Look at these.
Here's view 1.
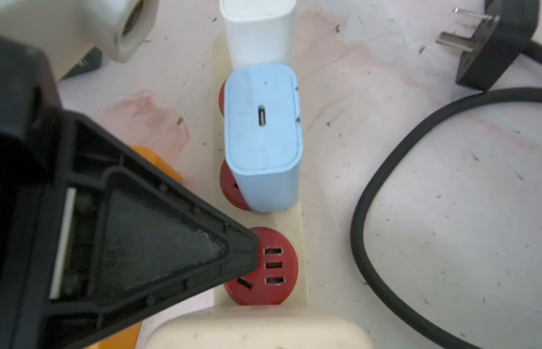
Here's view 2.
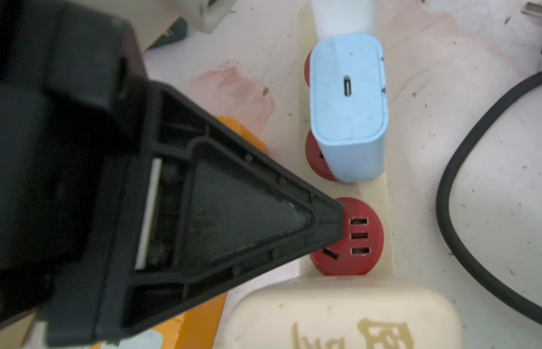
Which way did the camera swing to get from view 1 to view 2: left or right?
Left

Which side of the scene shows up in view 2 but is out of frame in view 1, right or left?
Left

